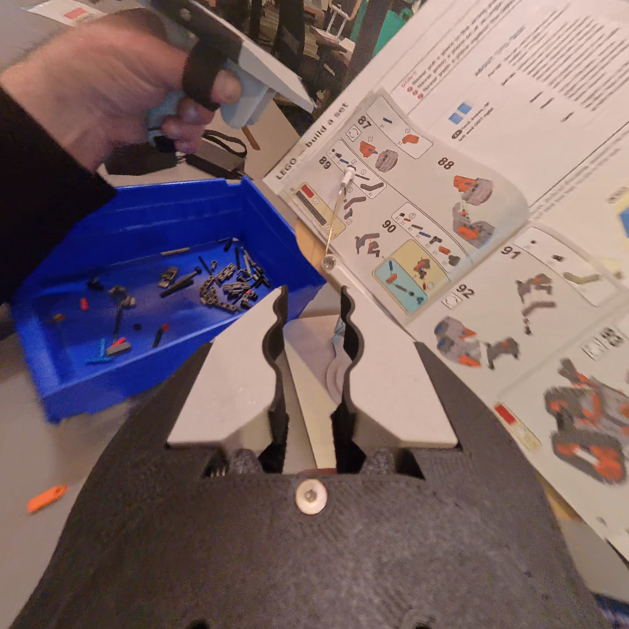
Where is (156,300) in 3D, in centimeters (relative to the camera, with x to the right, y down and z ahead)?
(-20.7, -1.8, 34.7)

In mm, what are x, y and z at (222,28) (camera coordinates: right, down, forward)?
(-64, -199, 184)

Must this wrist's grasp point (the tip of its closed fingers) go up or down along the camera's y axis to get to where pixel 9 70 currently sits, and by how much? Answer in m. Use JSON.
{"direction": "up", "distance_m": 0.149}

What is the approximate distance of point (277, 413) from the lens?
0.072 m

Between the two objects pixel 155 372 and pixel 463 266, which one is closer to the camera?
pixel 463 266

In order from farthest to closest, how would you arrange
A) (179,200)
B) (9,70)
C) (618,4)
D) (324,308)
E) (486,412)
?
(324,308), (179,200), (618,4), (9,70), (486,412)

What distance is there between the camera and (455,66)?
23.2 cm

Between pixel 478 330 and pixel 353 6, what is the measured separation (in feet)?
10.074

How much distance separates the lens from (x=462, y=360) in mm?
197

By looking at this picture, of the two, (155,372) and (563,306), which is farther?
(155,372)

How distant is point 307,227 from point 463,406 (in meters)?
0.224

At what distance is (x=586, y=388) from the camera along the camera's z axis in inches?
7.00

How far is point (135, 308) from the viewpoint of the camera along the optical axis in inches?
13.08

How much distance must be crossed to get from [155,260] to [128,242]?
0.040 metres

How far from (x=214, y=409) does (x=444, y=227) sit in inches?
8.54

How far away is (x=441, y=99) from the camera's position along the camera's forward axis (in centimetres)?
23.2

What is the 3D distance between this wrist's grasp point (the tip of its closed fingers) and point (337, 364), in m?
0.239

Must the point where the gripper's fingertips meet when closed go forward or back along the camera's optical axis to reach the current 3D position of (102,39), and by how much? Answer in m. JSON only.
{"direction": "forward", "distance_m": 0.028}

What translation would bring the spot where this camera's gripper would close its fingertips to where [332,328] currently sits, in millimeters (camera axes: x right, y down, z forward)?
(27, 36, 259)

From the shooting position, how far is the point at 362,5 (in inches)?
83.78

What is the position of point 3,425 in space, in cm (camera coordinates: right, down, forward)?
(-28.2, 10.0, 23.9)

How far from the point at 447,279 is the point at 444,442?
0.568ft

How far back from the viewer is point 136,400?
0.925ft

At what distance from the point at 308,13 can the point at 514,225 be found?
13.941 feet

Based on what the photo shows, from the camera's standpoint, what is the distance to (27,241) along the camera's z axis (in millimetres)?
217

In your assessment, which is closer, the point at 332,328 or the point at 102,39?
the point at 102,39

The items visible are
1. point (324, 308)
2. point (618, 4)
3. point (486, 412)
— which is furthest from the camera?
point (324, 308)
